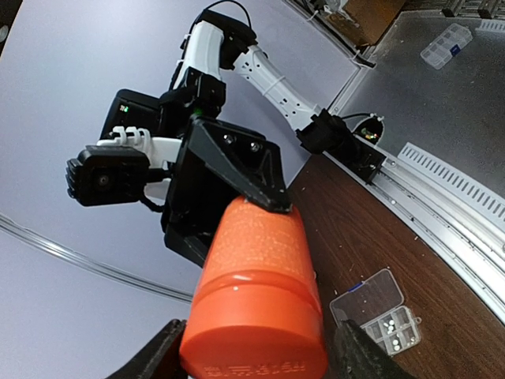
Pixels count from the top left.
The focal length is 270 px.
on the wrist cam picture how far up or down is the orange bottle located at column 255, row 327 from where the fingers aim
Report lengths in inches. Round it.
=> up 1
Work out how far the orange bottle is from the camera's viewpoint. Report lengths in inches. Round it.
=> 3
